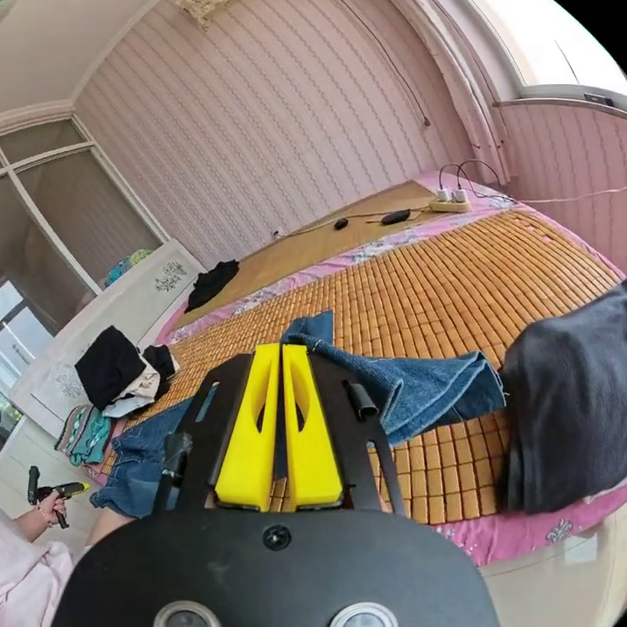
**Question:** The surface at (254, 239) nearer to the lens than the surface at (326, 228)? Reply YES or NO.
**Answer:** NO

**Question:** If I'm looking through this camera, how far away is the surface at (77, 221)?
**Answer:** 1.52 metres

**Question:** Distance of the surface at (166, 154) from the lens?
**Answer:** 1.54 metres

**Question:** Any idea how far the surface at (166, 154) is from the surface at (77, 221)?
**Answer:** 1.07 metres

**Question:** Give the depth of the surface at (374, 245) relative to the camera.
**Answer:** 0.99 metres

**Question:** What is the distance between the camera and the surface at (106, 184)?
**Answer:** 1.53 metres

